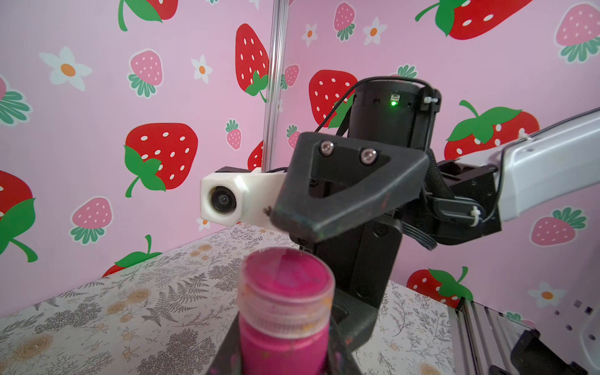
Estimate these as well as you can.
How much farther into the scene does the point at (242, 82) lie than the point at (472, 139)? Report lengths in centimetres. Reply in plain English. 18.7 cm more distance.
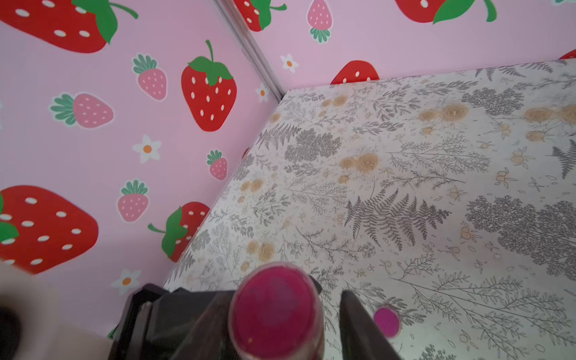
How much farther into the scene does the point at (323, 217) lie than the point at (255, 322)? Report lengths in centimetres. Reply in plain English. 37.2 cm more distance.
